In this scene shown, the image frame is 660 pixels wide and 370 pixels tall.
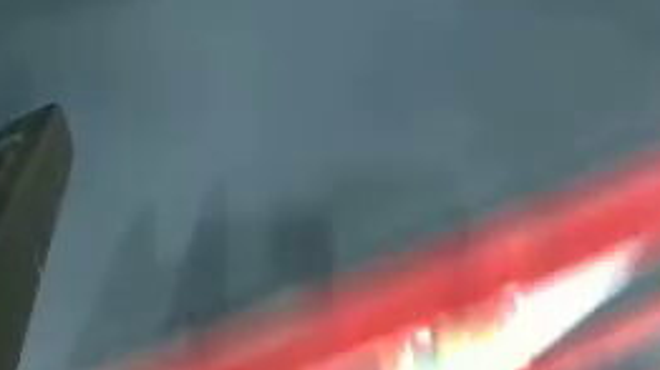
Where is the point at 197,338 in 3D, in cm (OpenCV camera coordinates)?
(-4.1, 4.8, 26.0)

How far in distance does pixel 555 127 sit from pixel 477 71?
35 millimetres

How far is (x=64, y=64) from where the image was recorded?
305 mm

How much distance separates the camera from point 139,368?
0.254 metres

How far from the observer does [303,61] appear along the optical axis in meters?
0.307

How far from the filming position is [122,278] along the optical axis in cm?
26.7

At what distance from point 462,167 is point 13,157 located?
0.198 m

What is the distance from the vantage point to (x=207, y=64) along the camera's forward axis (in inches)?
12.04

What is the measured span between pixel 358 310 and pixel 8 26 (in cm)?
17.0

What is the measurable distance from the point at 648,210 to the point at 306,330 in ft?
0.432

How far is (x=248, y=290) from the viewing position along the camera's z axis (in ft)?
0.874

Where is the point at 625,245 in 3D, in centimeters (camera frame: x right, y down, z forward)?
(10.9, 2.2, 30.5)

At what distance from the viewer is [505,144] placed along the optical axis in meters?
0.293

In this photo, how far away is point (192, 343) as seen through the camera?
0.259 m

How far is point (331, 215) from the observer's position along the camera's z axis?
0.915 feet

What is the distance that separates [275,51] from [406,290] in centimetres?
10.2

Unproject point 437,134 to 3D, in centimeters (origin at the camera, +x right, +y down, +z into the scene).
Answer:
(3.8, -1.8, 29.4)

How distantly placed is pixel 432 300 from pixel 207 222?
0.080 meters
